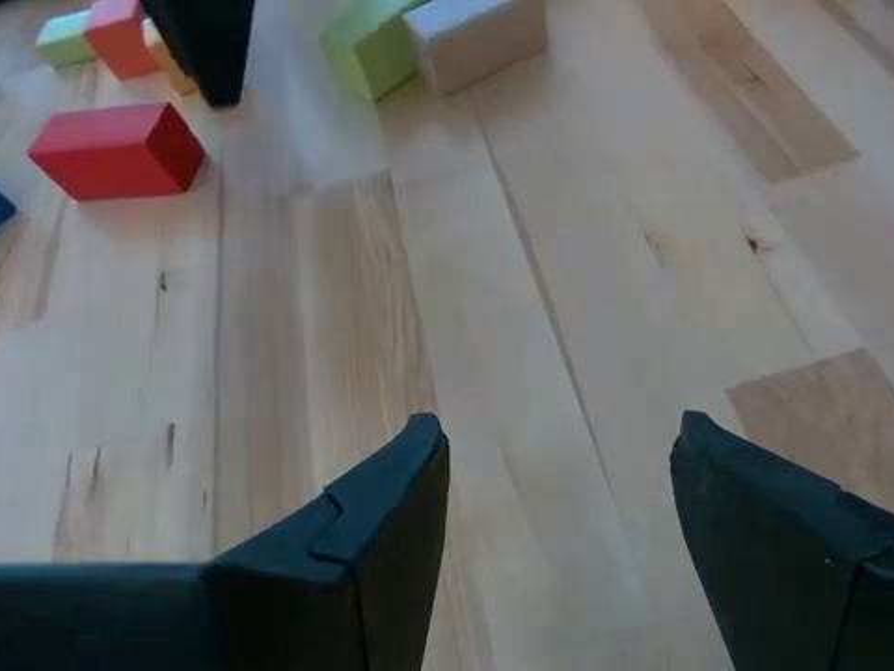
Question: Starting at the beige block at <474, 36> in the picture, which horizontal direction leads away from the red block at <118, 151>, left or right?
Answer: Right.

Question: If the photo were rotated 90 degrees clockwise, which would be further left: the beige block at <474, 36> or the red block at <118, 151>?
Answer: The red block.

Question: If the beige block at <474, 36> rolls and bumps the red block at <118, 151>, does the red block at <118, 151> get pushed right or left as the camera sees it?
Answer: Left.

